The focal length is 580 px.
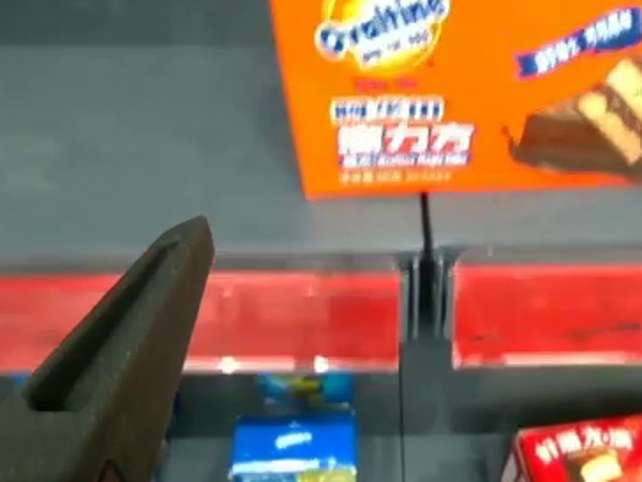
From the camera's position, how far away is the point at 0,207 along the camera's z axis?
24.8 cm

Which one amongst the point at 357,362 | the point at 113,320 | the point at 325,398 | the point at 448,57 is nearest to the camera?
the point at 113,320

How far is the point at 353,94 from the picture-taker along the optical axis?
20.1 cm

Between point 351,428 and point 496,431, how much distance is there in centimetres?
19.8

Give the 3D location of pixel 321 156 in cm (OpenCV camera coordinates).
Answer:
(0.1, -3.2, 22.2)

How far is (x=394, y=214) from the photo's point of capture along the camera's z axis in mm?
228

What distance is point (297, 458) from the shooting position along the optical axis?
0.450 m

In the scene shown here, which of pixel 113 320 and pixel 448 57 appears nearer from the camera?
pixel 113 320

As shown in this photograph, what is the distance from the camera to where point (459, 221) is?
22.0 cm

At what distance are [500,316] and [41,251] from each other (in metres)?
0.173

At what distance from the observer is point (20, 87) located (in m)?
0.304

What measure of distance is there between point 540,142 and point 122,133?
18.3 centimetres

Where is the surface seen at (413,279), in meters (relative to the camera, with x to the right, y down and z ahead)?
(0.036, 0.015, 0.218)

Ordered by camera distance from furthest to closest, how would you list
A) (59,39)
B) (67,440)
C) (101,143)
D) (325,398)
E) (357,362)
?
(325,398)
(59,39)
(101,143)
(357,362)
(67,440)

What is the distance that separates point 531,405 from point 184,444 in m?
0.358

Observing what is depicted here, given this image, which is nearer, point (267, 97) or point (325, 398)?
point (267, 97)

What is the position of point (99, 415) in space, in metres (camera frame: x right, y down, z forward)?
(-0.029, 0.023, 0.079)

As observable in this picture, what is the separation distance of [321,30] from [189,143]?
0.102m

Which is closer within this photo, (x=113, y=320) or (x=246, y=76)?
(x=113, y=320)

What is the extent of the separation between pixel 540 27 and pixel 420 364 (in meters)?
0.498

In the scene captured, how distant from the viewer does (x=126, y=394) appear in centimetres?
8.6

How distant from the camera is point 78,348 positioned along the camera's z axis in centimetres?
8.9

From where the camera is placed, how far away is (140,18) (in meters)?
0.340
